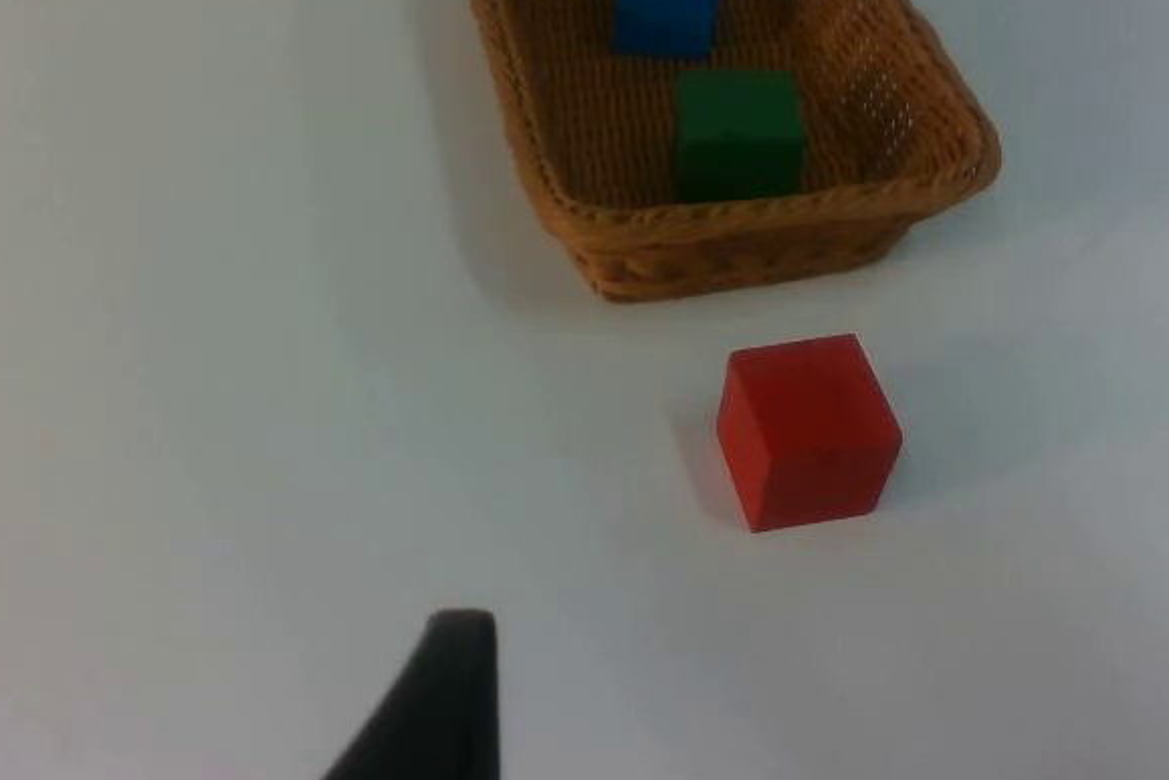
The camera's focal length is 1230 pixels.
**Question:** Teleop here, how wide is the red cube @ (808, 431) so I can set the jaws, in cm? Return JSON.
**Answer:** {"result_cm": 6.8}

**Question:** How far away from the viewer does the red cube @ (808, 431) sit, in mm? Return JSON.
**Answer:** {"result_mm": 432}

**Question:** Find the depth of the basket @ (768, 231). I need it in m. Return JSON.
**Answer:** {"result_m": 0.483}

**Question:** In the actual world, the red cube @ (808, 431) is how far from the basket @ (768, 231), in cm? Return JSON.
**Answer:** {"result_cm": 9.1}

